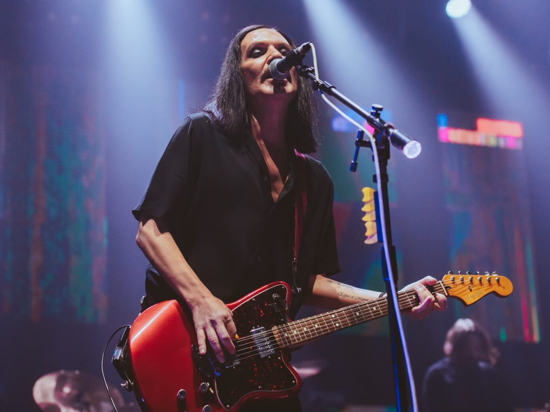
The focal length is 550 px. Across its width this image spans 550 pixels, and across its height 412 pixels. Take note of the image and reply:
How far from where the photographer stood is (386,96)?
23.2 feet

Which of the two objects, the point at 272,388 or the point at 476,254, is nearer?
the point at 272,388

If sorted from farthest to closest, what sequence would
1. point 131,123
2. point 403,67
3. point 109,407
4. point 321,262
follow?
1. point 403,67
2. point 131,123
3. point 109,407
4. point 321,262

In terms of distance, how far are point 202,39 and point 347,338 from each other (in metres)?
3.77

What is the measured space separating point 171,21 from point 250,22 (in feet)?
3.05

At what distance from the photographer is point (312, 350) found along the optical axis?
5831 mm

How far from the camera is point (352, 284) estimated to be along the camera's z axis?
610 centimetres

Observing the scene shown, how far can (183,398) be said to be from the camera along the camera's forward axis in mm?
2089

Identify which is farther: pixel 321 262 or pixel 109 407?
pixel 109 407

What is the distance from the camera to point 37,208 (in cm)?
549

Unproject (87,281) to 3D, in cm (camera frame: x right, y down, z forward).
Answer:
(-182, 74, 545)

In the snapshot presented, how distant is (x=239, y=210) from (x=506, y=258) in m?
5.13

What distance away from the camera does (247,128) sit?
8.82 ft

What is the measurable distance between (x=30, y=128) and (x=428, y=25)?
4916 mm

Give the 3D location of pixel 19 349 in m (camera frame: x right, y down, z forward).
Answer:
(-2.33, 1.31, 5.18)

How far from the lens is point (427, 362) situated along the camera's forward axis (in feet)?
20.2

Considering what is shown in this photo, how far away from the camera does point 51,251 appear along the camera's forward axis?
543cm

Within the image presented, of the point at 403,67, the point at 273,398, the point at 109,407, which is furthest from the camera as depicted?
the point at 403,67

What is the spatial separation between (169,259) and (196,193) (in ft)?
1.12

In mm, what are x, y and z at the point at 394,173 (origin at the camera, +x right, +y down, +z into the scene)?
(1476, -395, 6710)

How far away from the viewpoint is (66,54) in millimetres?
5941

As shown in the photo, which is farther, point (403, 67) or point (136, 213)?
point (403, 67)

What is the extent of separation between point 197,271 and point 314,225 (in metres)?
0.66
